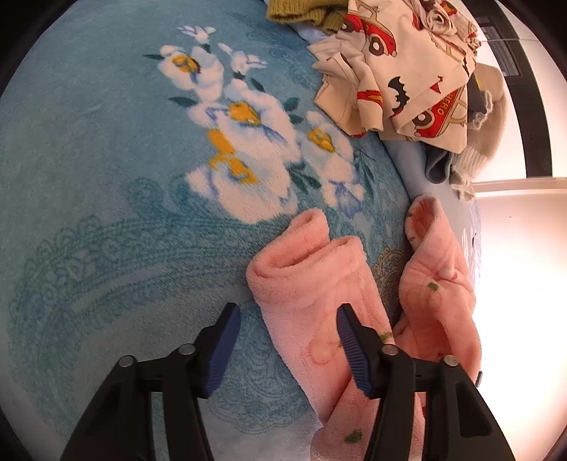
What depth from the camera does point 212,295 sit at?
117mm

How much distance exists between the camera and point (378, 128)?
173 mm

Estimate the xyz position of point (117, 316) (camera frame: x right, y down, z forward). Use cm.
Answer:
(-8.7, 3.4, 8.3)

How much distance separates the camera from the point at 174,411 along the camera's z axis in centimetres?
4.5

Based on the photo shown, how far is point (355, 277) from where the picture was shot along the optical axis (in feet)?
0.479

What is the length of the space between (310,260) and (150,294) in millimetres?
89

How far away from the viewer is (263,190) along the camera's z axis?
0.140 metres

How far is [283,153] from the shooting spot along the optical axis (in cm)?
14.9

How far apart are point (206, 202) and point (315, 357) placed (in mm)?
118

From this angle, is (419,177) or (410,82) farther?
(419,177)

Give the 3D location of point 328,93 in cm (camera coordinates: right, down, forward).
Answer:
(4.2, -15.7, 17.4)

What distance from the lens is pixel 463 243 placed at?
1.269 ft

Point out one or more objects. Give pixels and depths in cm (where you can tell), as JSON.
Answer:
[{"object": "blue floral blanket", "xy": [106, 177], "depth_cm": 8.1}, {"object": "olive knit", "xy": [301, 14]}, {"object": "pink fleece garment", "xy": [312, 301], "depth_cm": 11.9}, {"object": "cream car-print garment", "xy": [400, 78], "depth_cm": 14.6}, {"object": "beige knit", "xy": [486, 117]}]

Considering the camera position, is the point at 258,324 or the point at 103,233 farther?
the point at 258,324

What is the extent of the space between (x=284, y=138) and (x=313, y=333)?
14.0cm

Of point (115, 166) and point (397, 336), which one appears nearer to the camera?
point (115, 166)

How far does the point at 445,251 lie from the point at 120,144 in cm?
29.7

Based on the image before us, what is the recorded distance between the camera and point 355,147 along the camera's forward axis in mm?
202
